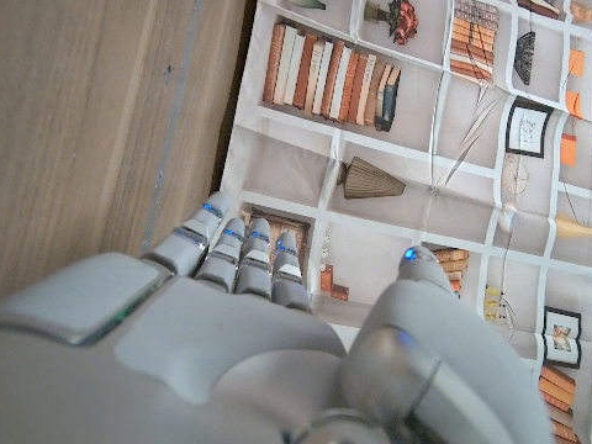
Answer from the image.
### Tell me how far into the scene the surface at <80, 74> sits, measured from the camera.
0.150 m

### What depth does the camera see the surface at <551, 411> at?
0.529 m

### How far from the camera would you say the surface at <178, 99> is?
0.282 m

